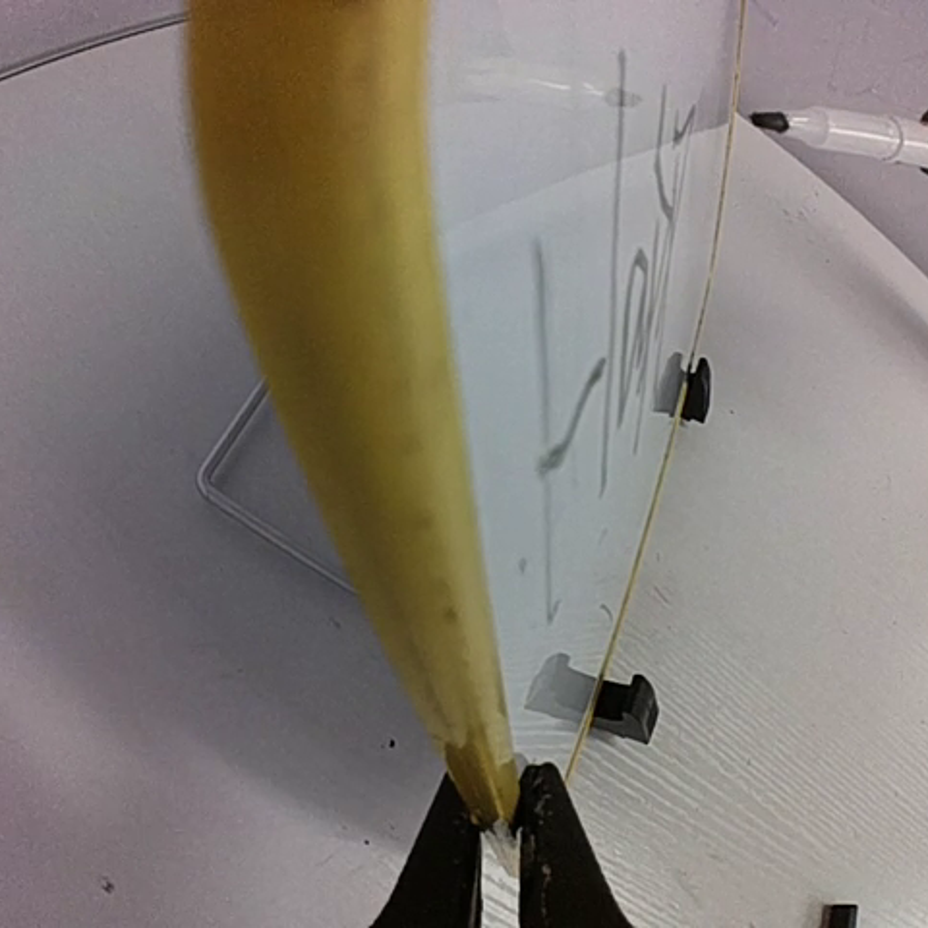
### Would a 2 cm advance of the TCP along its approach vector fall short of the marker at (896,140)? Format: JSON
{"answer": true}

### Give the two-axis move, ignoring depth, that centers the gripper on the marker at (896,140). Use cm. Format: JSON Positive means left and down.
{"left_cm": -7.5, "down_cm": -9.8}

